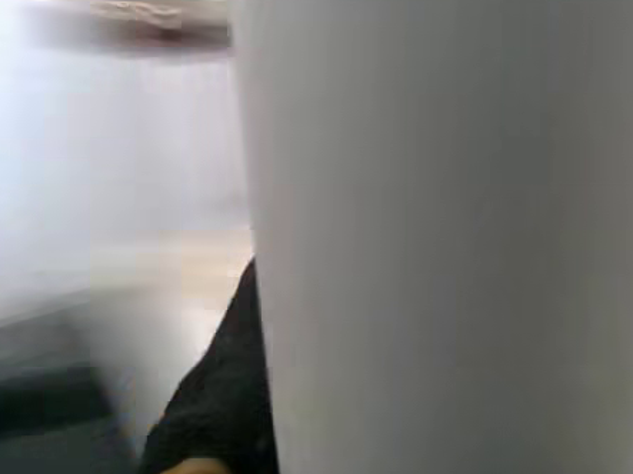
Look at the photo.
Find the depth of the leg at 456,224. Measure in cm. Digits only. 5.0
Find the depth of the point at 399,34. Measure in cm. Digits only. 4.6
Find the depth of the point at 492,17. Measure in cm. Digits only. 4.4
Find the depth of the point at 377,331. Measure in cm. Digits only. 5.5
